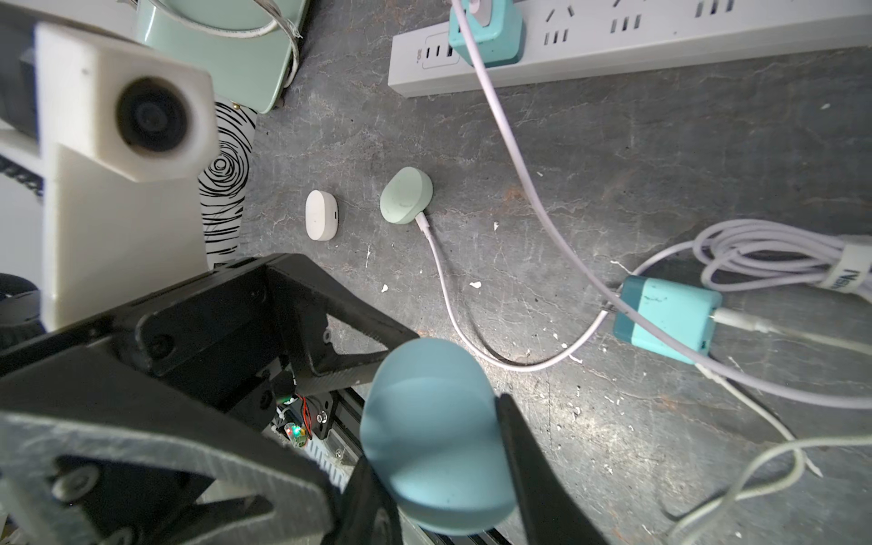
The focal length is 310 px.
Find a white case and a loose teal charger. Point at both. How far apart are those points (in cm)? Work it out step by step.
White case: at (322, 215), depth ≈ 40.1 cm
Loose teal charger: at (665, 319), depth ≈ 19.2 cm
Gap across the image ≈ 30.5 cm
Depth gap = 40.1 − 19.2 = 20.9 cm
Total distance = √(gap across the image² + depth gap²) = √(30.5² + 20.9²) = 37.0 cm
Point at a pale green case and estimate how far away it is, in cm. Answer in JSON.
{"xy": [406, 194], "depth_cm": 32.7}
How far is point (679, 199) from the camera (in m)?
0.222
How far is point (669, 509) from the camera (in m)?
0.205
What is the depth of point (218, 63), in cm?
45.0
